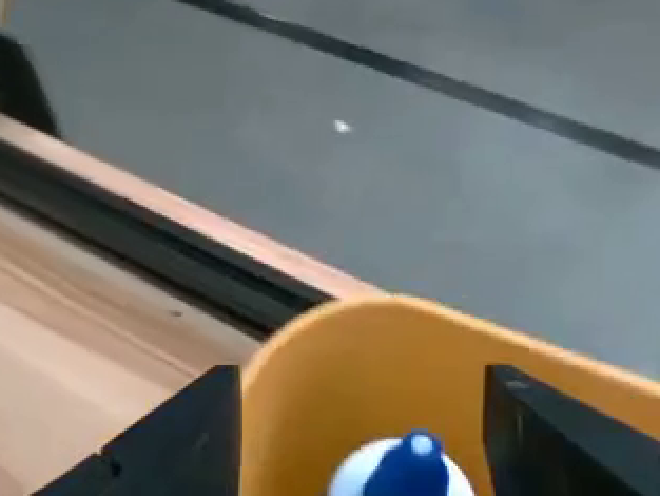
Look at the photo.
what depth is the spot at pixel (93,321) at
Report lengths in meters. Approximately 0.26 m
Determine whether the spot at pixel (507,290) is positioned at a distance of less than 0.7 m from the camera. No
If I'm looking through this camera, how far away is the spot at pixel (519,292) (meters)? Approximately 1.31 m
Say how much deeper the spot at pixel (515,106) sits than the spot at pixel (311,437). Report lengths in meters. Approximately 1.48 m
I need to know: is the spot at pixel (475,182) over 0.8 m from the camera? Yes
